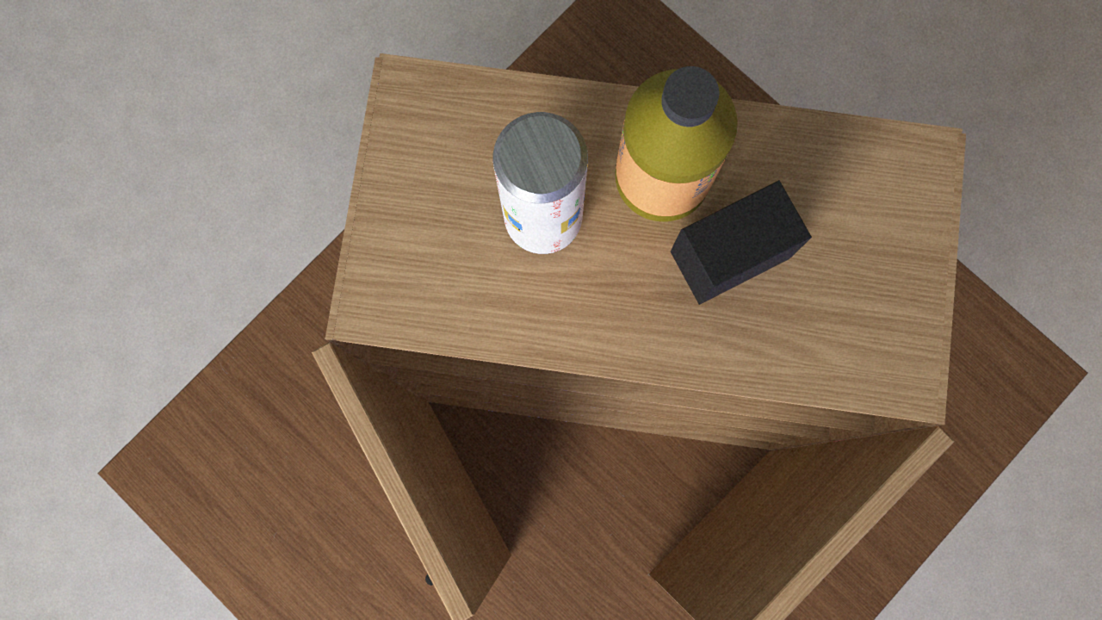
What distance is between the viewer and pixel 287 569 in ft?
3.878

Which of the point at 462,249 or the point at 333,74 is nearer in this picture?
the point at 462,249

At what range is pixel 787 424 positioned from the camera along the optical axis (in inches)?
36.80

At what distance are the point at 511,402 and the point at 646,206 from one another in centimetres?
45.4

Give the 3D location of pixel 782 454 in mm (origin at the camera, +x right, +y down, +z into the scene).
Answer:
(252, 157, 1103)

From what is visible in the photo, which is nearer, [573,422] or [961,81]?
[573,422]

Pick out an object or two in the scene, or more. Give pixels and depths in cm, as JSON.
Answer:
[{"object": "can", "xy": [541, 181], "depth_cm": 55.7}]

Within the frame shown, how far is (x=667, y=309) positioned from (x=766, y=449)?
0.575m

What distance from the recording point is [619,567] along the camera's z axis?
118.0 cm

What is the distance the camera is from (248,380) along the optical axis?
1220mm

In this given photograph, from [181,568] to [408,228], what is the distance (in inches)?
65.31

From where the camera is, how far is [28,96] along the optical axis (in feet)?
7.435

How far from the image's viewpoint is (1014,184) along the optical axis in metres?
2.219

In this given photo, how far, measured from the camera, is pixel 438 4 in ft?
7.538

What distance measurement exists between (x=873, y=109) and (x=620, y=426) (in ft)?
4.450

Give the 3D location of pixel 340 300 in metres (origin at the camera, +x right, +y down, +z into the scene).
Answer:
(-0.142, -0.007, 0.683)

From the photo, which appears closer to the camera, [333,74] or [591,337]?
[591,337]

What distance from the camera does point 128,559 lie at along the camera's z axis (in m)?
2.095
